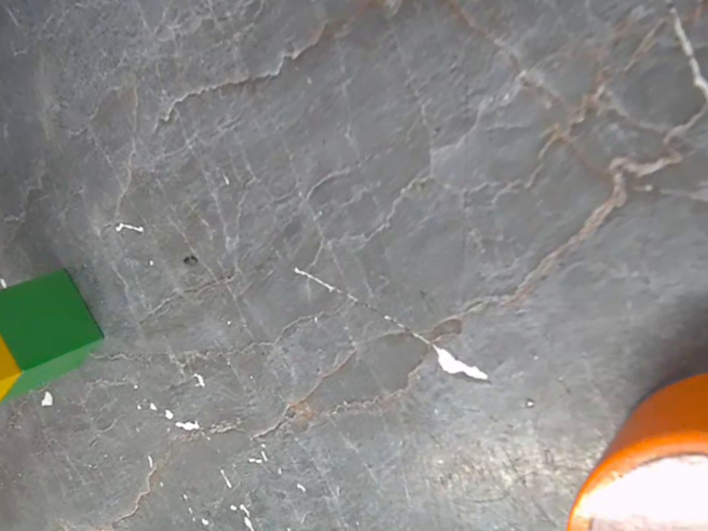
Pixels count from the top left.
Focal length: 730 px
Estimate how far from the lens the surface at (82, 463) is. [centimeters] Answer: about 33.1 centimeters
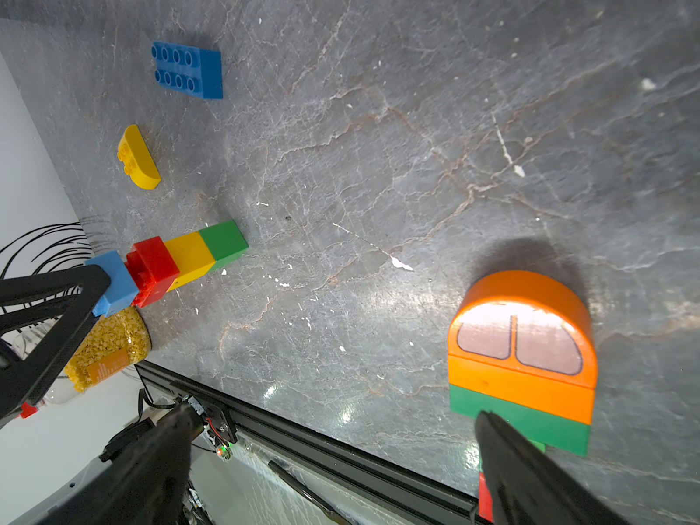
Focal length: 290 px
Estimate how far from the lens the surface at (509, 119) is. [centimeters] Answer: about 14.6 centimeters
